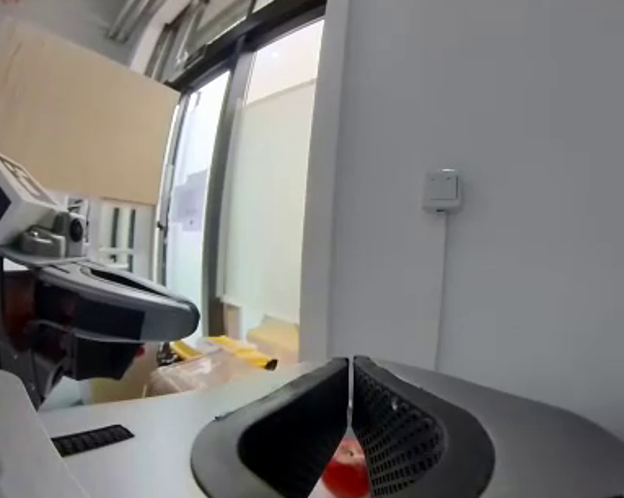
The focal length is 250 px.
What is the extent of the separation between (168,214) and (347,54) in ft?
6.59

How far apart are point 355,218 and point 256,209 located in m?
0.87

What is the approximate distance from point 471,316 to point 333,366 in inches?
19.57

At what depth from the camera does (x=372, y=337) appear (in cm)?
58.8

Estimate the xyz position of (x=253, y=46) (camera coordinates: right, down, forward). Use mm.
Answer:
(-479, -1479, 1494)

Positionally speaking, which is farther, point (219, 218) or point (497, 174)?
point (219, 218)

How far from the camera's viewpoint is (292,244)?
3.942ft

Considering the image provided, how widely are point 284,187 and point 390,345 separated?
3.096 feet

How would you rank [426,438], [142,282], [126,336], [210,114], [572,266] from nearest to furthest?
[426,438], [126,336], [142,282], [572,266], [210,114]

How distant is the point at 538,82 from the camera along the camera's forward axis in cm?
35.1

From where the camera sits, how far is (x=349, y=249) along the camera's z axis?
0.63m

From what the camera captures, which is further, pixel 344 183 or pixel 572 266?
pixel 344 183

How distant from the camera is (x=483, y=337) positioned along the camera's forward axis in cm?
43.8

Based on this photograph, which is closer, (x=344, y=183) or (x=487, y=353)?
(x=487, y=353)

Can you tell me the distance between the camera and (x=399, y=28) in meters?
0.55

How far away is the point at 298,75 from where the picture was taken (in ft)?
4.04

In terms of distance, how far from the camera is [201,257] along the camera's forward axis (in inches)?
66.89

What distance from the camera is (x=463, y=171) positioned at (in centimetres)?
47.1

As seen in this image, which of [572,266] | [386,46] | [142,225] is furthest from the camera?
[142,225]

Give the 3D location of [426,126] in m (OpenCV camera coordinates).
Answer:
(0.273, -0.303, 0.519)

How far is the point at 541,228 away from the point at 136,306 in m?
0.62

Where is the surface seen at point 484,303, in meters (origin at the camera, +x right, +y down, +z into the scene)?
(0.363, 0.121, 0.441)

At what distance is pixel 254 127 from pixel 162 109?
1.827 feet
